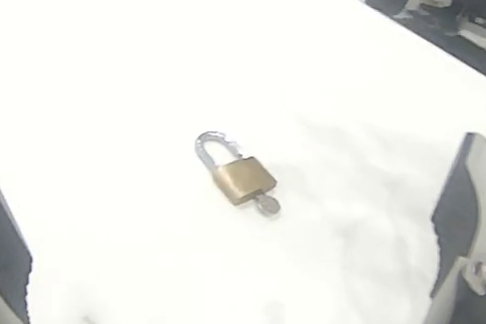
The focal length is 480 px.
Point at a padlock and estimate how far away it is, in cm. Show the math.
Position in the image: (244, 179)
Edge pixels: (202, 134), (274, 214)
Span in pixels = √((274 − 202)² + (214 − 134)²) = 108 px
Real span ≈ 9.2 cm
Distance from the camera = focal length × real span / span in pixels = 480 × 9.2 / 108 = 40.9 cm
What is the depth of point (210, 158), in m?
0.397
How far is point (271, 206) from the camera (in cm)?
38.0
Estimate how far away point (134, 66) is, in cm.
46.3
